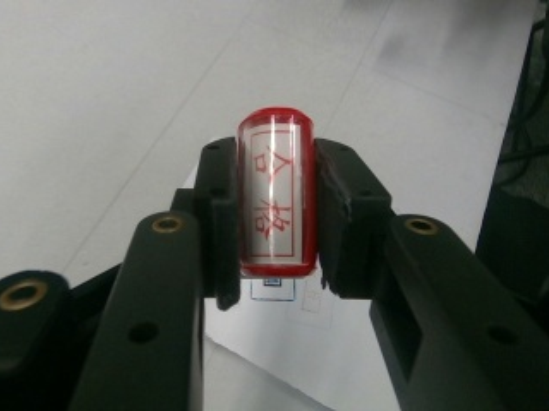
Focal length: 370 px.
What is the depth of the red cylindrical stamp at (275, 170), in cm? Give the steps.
Real size ≈ 4.6 cm
Endpoints: (274, 108), (279, 276)
Apparent size = sqrt((279 - 274)^2 + (276 - 108)^2) = 168 px
Distance = focal length * real size / apparent size = 370 * 4.6 / 168 = 10.1 cm
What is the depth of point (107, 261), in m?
0.203
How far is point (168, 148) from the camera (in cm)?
23.2
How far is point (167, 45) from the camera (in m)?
0.265
